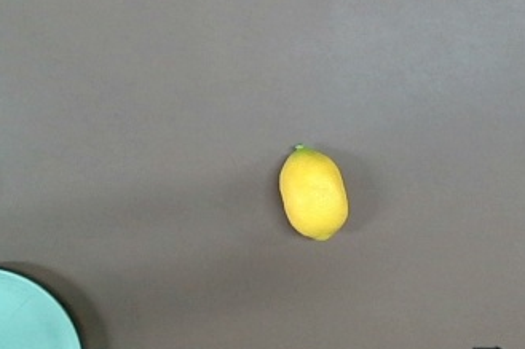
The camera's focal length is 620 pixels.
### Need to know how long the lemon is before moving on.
9.1 cm

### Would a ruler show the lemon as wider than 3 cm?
yes

